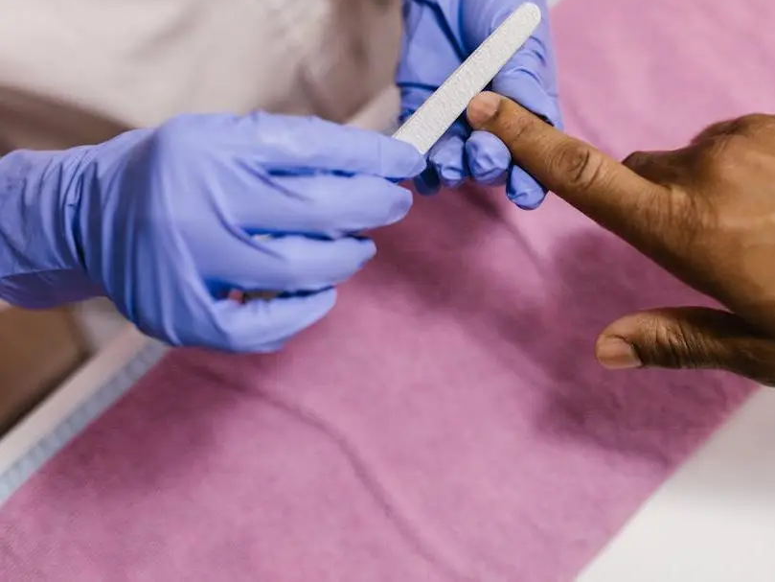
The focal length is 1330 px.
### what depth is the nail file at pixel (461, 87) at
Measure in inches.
Approximately 20.3in.

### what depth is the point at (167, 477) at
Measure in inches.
Approximately 21.8in.

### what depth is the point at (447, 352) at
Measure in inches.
Approximately 22.5in.

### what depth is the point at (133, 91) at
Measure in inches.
Approximately 20.8in.

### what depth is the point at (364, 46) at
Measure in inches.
Approximately 24.5in.

